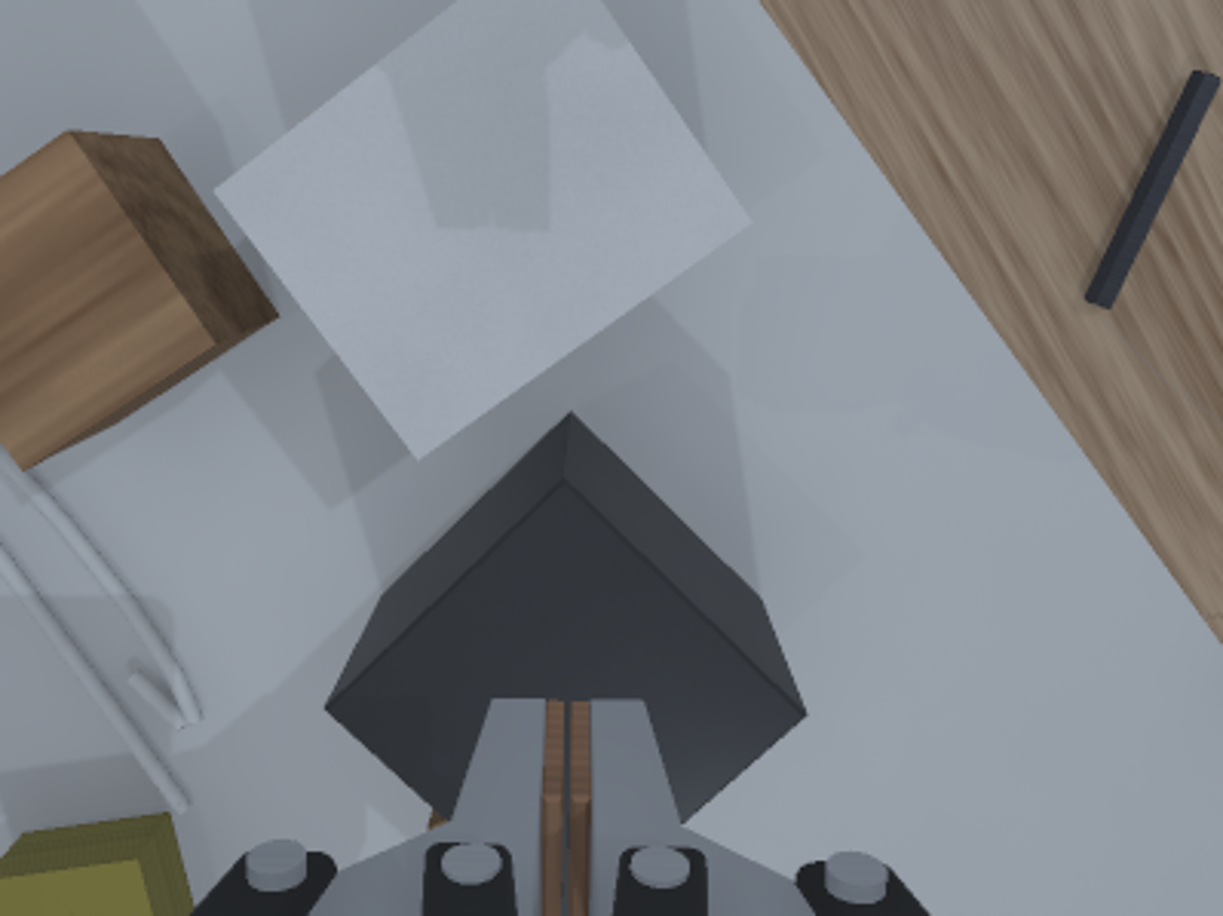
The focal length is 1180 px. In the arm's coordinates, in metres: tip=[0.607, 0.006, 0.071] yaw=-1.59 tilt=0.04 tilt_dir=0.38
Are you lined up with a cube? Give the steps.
Cube: at (568, 632)
Spot straight below the gripper: (576, 566)
Error right in the picture ~ -0.001 m
Error up in the picture ~ -0.011 m
Picture right, in the arm's axes = (cos(yaw), sin(yaw)) = (cos(-1.59), sin(-1.59)) = (-0.019, -1.000)
Picture up, in the arm's axes = (-sin(yaw), cos(yaw)) = (1.000, -0.019)
Move = error right * picture right + error up * picture up = -0.001 * (-0.019, -1.000) + (-0.011) * (1.000, -0.019) = (-0.011, 0.001) m
New position = tip + move = (0.607, 0.006) + (-0.011, 0.001) = (0.596, 0.007) m
Distance to move = sqrt((-0.011)**2 + 0.001**2) = 0.011 m
Lined up (within 0.02 m)? 0.011 < 0.02, so yes
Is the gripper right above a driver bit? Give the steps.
Driver bit: at (1154, 188)
Spot straight below the gripper: (576, 566)
Error right in the picture ~ 0.109 m
Error up in the picture ~ 0.061 m
Picture right, in the arm's axes = (cos(yaw), sin(yaw)) = (cos(-1.59), sin(-1.59)) = (-0.019, -1.000)
Picture up, in the arm's axes = (-sin(yaw), cos(yaw)) = (1.000, -0.019)
Move = error right * picture right + error up * picture up = 0.109 * (-0.019, -1.000) + 0.061 * (1.000, -0.019) = (0.059, -0.110) m
New position = tip + move = (0.607, 0.006) + (0.059, -0.110) = (0.666, -0.104) m
Distance to move = sqrt(0.059**2 + (-0.110)**2) = 0.125 m
Lined up (within 0.02 m)? 0.125 >= 0.02, so no
